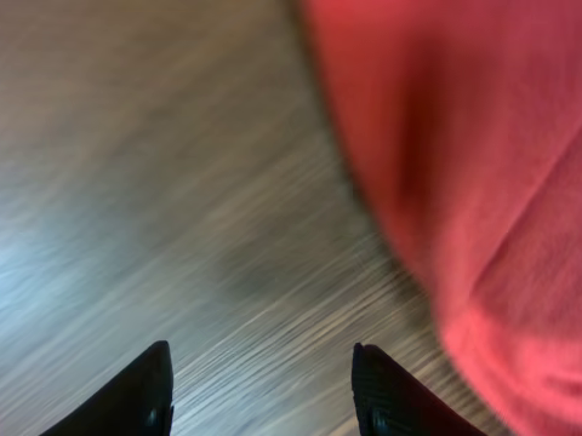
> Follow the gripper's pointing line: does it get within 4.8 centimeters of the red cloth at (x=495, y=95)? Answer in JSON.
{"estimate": false}
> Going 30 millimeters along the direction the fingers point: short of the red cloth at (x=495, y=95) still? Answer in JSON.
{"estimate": true}
